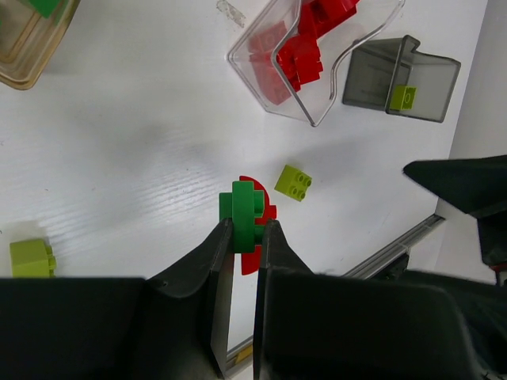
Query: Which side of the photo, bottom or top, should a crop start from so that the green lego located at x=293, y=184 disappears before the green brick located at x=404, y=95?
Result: bottom
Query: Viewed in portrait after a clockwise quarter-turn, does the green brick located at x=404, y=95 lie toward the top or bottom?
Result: bottom
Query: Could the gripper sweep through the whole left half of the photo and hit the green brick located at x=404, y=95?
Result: no
